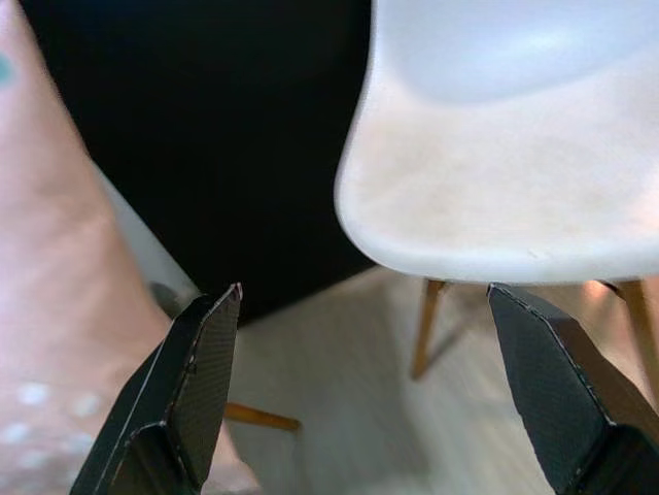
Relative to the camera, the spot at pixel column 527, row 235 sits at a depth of 16 in.
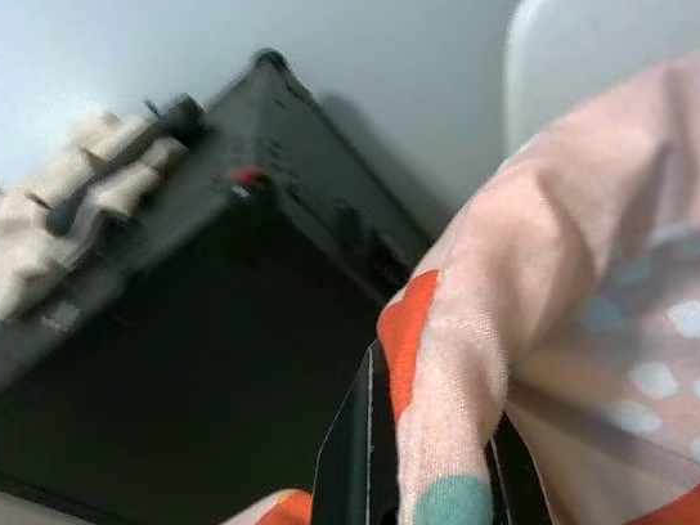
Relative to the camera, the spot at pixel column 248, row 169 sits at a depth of 17 in.
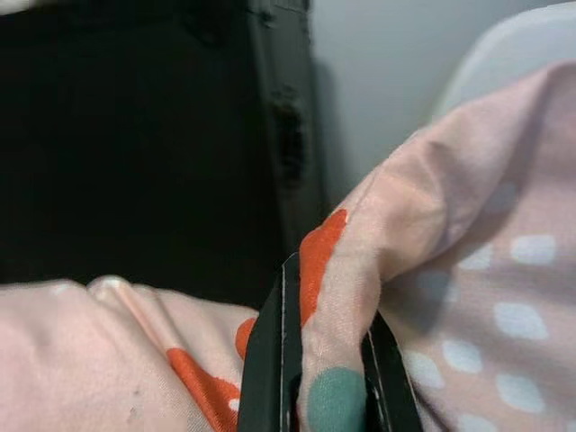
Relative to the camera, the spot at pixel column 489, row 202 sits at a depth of 4 in.
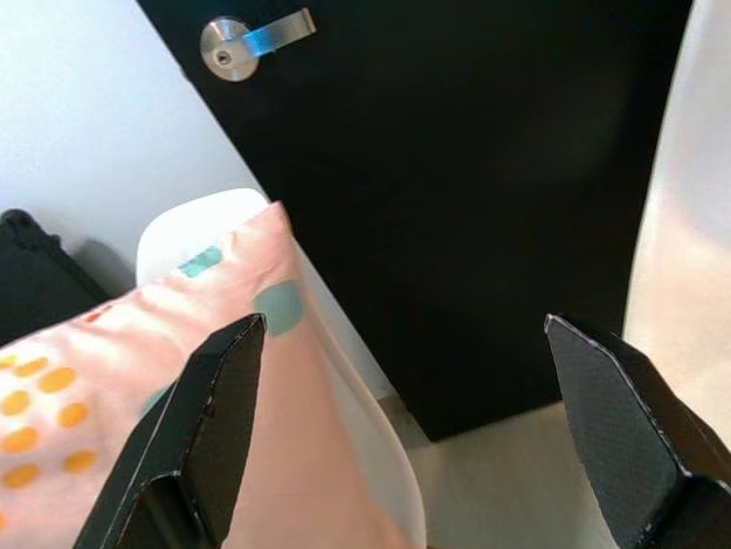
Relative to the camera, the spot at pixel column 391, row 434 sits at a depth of 20 in.
